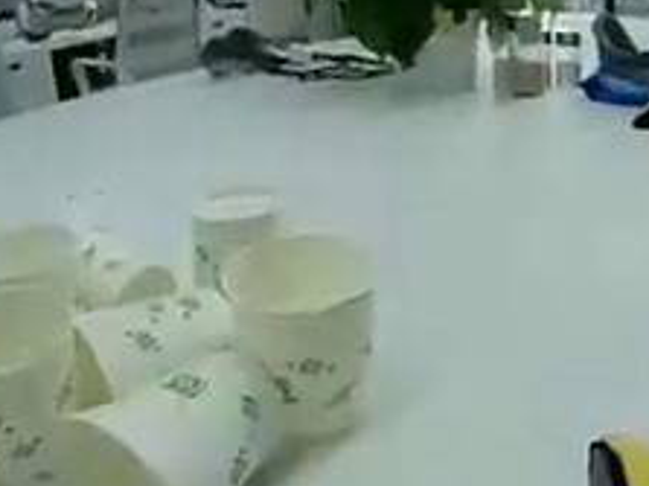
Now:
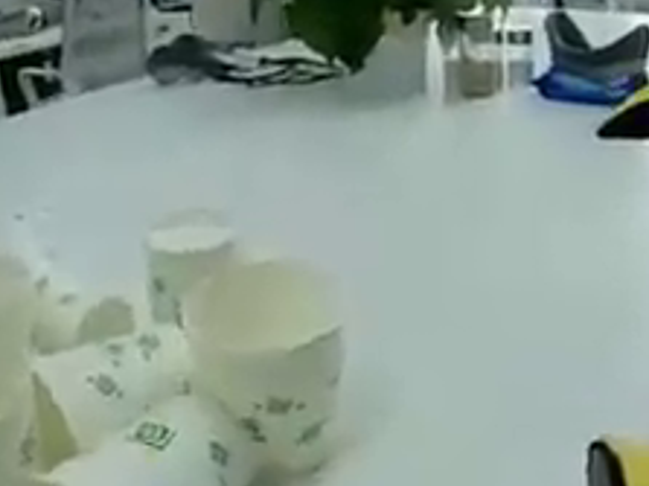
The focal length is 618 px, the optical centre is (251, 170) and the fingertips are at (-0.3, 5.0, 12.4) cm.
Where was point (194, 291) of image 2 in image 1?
[234, 256]
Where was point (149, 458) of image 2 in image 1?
[182, 405]
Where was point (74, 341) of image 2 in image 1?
[116, 301]
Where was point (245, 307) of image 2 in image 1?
[284, 273]
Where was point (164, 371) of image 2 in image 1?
[203, 332]
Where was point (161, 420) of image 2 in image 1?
[195, 372]
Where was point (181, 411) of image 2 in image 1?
[216, 366]
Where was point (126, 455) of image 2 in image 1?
[160, 401]
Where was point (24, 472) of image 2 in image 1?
[59, 414]
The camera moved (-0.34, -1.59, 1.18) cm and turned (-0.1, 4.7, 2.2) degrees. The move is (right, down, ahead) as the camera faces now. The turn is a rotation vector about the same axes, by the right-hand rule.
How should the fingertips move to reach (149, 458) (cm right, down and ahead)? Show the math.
Match in image 1: (182, 405)
Lens distortion: too large to triangulate
Depth ≈ 21.2 cm
Right of the camera ≈ -3.8 cm
Down from the camera ≈ 10.8 cm
From the fingertips = (right, down, depth) - fingertips = (-3.8, 10.8, 21.2) - (-0.3, 5.0, 12.4) = (-3.5, 5.8, 8.8) cm
Between the fingers? no
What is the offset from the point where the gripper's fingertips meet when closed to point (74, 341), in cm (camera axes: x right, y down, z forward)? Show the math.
Match in image 1: (116, 301)
Lens distortion: too large to triangulate
Depth ≈ 33.1 cm
Right of the camera ≈ -10.1 cm
Down from the camera ≈ 9.7 cm
From the fingertips = (right, down, depth) - fingertips = (-10.1, 9.7, 33.1) - (-0.3, 5.0, 12.4) = (-9.8, 4.7, 20.7) cm
Between the fingers? no
